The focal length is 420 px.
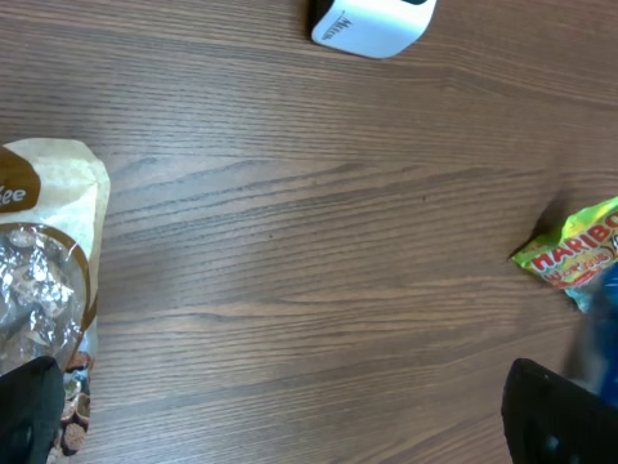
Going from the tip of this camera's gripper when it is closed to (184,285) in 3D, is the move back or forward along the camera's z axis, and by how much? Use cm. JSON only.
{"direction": "forward", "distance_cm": 23.4}

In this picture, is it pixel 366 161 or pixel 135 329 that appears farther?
pixel 366 161

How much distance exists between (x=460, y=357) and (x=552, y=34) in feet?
1.290

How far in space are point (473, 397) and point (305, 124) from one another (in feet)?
1.172

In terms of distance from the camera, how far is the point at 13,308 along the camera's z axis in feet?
0.777

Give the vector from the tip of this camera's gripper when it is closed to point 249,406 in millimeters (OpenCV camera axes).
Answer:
(-44, 118, 266)

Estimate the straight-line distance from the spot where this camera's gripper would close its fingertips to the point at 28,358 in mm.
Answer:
221

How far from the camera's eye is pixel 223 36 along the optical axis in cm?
33.3

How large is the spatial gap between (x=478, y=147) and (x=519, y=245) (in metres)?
0.129

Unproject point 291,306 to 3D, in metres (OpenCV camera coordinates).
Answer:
(-0.016, 0.066, 0.374)

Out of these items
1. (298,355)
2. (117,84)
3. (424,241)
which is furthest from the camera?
(424,241)

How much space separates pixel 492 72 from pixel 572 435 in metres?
0.475

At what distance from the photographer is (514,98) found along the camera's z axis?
0.489 meters

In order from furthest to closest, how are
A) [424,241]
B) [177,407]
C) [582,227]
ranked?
[582,227] > [424,241] > [177,407]

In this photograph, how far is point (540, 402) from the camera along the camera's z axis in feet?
0.267

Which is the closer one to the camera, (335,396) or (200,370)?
(200,370)

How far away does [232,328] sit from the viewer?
0.350 meters

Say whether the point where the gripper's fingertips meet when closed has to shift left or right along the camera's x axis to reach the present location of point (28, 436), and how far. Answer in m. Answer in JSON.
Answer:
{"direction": "left", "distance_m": 0.048}

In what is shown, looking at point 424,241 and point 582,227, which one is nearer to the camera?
point 424,241

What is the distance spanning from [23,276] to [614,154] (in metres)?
0.683

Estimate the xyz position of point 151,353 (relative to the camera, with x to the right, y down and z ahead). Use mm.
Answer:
(-124, 96, 320)

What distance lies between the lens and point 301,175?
1.218 feet

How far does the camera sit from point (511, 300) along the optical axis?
0.505 m

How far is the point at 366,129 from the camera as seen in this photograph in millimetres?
400

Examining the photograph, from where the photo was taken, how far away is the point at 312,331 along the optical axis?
1.262 feet

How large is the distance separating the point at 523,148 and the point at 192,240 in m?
0.394

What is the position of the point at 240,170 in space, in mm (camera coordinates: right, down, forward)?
(-58, -51, 345)
